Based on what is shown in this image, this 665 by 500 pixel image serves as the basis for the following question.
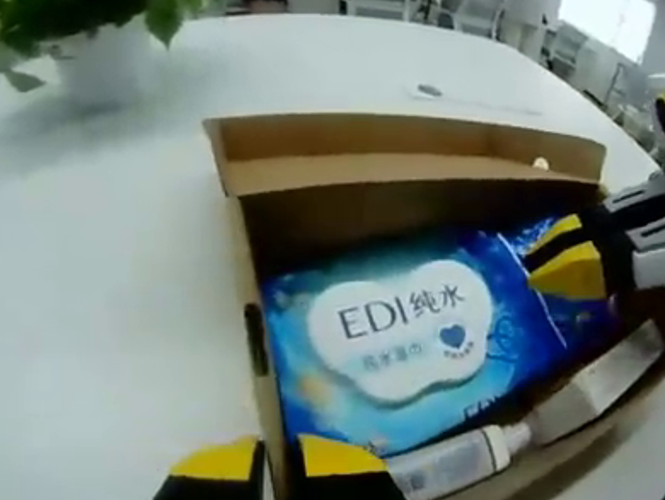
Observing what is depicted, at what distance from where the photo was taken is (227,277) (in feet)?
0.79

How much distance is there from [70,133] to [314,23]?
0.67 metres

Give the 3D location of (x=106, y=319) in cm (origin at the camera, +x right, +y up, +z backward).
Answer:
(-15.0, -4.5, -20.4)

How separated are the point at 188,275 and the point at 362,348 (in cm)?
13.4

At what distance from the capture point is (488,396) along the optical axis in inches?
6.68

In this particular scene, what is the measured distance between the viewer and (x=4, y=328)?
18.1 cm

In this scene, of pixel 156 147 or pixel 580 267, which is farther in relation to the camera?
pixel 156 147

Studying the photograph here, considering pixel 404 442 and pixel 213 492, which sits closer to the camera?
pixel 213 492

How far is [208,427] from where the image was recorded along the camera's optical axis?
0.17m

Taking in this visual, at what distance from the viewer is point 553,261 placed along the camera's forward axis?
17.8 centimetres

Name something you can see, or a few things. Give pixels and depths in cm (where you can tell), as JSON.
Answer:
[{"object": "brown shoe box", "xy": [253, 239]}, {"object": "white tube", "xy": [454, 461], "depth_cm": 14.7}]

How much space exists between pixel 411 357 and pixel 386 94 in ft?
1.37

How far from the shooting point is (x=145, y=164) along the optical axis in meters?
0.32

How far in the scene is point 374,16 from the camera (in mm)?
2319

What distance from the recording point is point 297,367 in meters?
0.17

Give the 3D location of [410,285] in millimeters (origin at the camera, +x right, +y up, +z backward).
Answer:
(45, -20, -204)

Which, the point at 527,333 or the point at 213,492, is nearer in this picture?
the point at 213,492

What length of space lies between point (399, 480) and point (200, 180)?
0.29 m
